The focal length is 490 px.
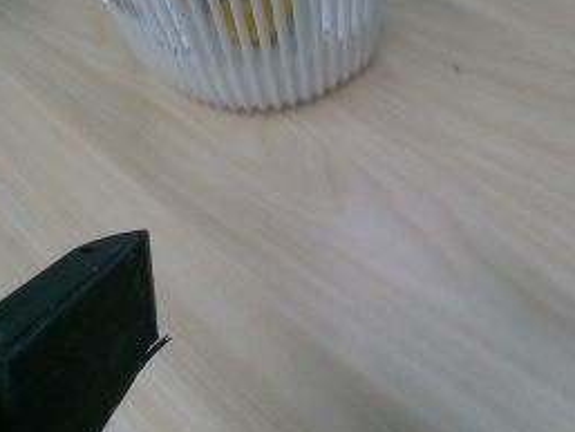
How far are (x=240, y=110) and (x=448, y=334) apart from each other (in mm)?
146

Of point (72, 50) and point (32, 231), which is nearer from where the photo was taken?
point (32, 231)

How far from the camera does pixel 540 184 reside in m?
0.197

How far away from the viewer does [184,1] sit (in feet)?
0.640

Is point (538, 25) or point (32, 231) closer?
point (32, 231)

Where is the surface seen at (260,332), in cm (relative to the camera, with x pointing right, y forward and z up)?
(-0.9, 18.1, -4.3)

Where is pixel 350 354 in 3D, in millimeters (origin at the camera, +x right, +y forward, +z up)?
(23, 171, -49)

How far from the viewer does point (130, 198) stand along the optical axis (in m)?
0.226

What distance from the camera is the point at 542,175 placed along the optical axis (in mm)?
199

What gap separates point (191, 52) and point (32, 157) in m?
0.096

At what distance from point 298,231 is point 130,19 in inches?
4.79

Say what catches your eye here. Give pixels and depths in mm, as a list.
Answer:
- basket (242,19): 196 mm

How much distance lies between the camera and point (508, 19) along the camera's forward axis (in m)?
0.258

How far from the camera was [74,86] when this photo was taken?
0.900 feet

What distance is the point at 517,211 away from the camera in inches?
7.56

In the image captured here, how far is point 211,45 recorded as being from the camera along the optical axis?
0.209 m

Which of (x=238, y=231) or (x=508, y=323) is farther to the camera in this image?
(x=238, y=231)

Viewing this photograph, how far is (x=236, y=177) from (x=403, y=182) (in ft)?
0.246
